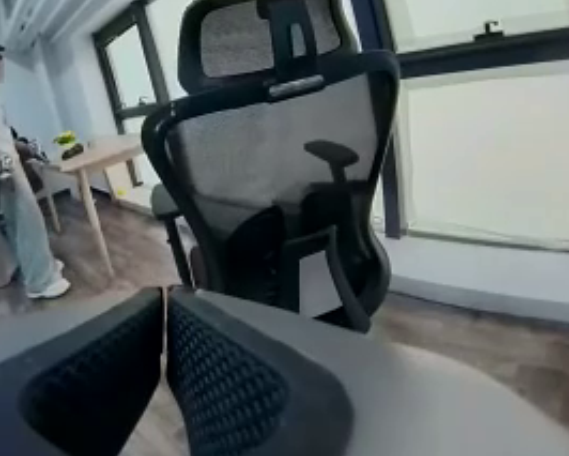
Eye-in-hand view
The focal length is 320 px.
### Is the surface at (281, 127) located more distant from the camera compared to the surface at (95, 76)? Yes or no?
No

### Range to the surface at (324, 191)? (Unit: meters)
Roughly 0.73 m

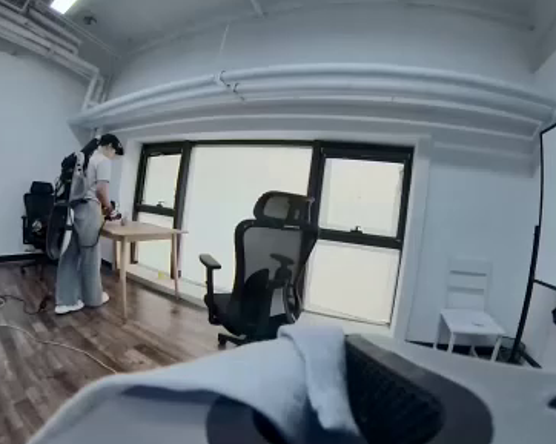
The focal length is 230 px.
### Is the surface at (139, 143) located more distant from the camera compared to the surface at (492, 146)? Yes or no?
Yes

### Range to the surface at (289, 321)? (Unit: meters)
Roughly 1.32 m

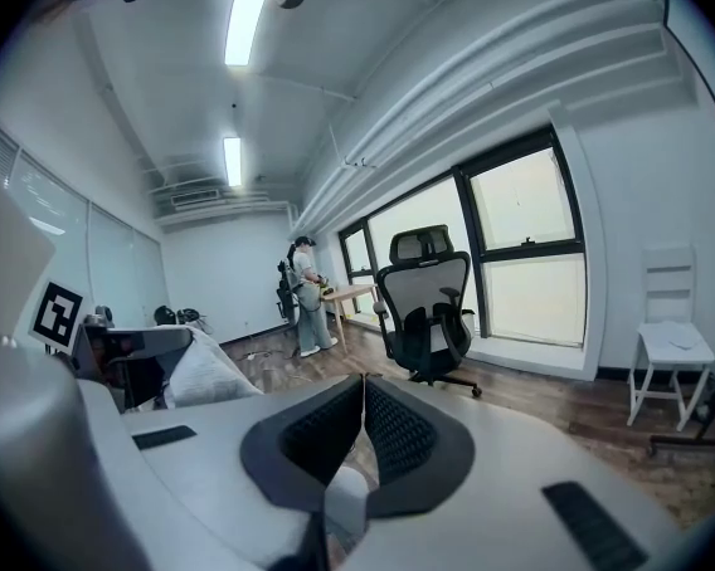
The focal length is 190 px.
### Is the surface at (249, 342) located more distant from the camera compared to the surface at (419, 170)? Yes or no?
Yes

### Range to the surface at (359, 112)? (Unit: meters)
Roughly 1.84 m

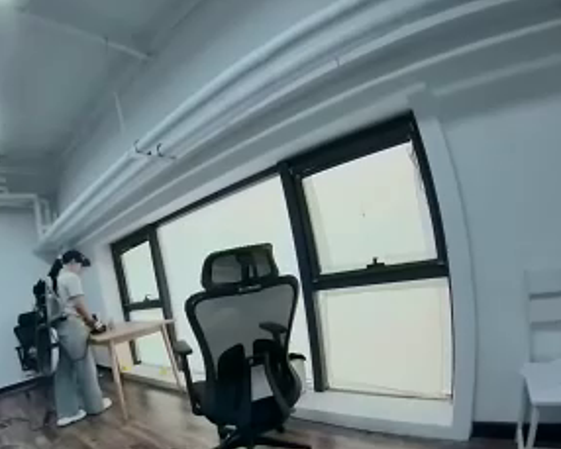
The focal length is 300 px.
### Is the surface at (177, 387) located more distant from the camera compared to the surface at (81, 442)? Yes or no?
Yes

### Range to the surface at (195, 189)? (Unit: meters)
Roughly 2.40 m

